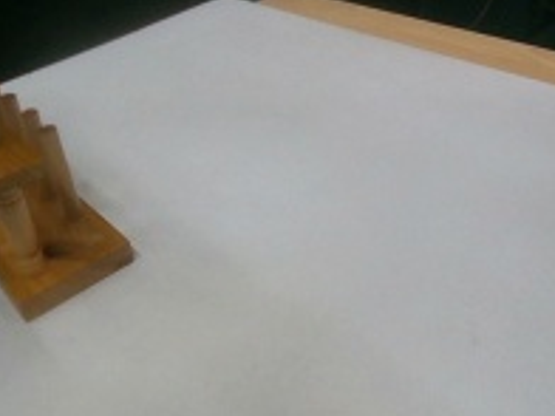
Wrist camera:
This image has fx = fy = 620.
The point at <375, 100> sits 18 in from the camera.
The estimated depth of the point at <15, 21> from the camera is 43 in.
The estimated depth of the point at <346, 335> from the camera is 12 in.
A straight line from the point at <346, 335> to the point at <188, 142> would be 8 in long.
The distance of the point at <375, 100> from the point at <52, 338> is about 11 in.
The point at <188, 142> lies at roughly 17 in from the camera.
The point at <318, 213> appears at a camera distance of 14 in.
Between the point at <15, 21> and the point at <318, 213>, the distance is 38 in.
